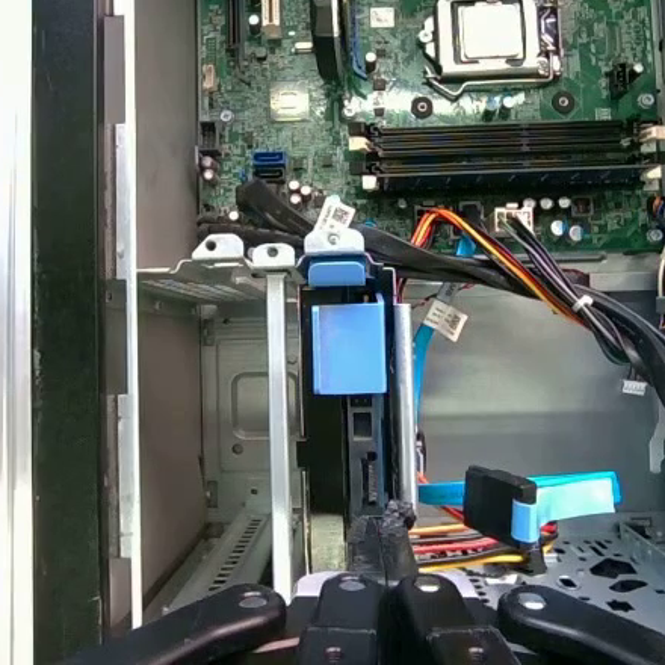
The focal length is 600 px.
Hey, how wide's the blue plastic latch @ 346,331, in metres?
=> The blue plastic latch @ 346,331 is approximately 0.021 metres in width.
